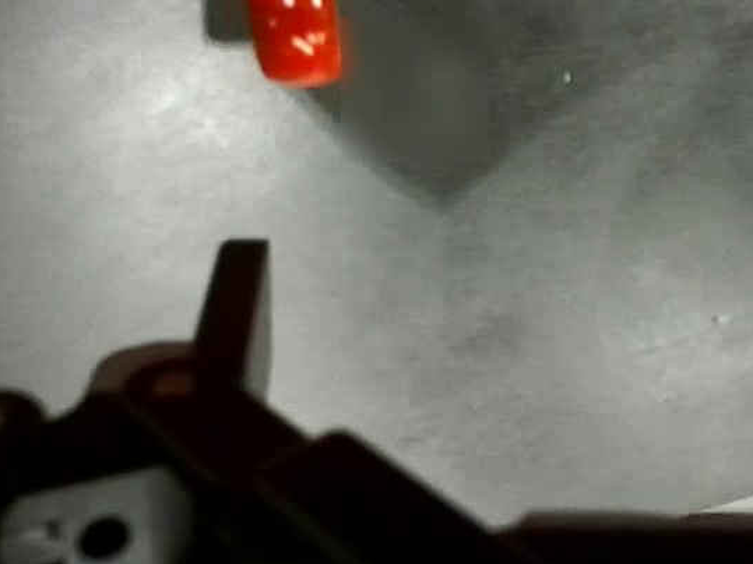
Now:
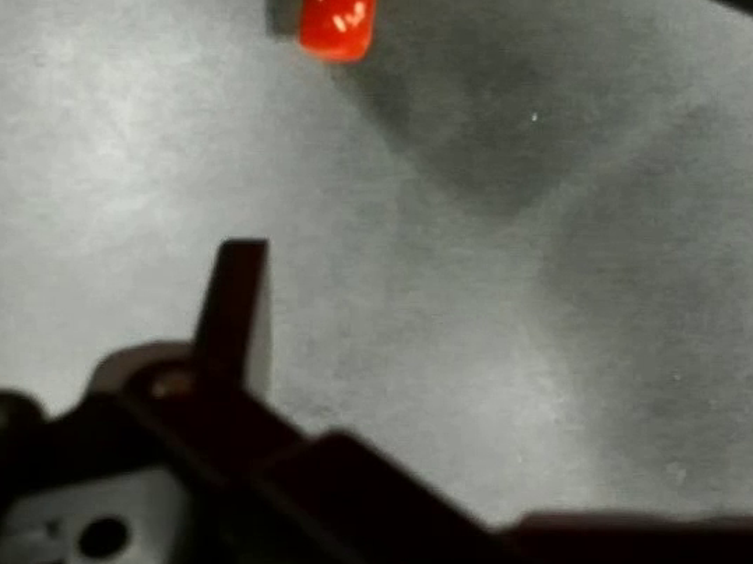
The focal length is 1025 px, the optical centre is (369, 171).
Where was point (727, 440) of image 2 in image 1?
out of view
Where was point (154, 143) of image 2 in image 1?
[157, 201]
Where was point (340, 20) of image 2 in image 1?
[302, 42]
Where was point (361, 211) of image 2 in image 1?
[398, 223]
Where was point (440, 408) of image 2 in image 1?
[536, 412]
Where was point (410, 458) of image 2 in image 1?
[515, 471]
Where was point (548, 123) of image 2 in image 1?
[584, 80]
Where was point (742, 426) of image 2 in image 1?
out of view
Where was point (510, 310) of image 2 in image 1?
[589, 293]
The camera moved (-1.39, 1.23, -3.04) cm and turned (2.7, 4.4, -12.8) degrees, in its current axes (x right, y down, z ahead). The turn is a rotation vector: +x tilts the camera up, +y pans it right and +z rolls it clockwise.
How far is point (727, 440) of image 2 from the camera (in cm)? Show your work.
Match in image 1: out of view, so can't triangulate
Depth by eye: about 29.9 cm
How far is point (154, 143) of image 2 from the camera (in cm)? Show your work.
Match in image 1: (157, 201)
Lens distortion: small
With the camera's turn undone = (157, 201) rotated by (-2.7, -4.4, 12.8) degrees = (67, 192)
Shift in x = 67 - 154 = -87 px
Pixels from centre = 67 - 369 = -302 px
Depth = (focal length * move right - pixels from centre * move ahead) / shift = (1025 * (-1.39) - (-302) * (-3.04)) / (-87) = (-1424.75 - 918.08) / (-87) = -2342.83 / (-87) = 26.9 cm
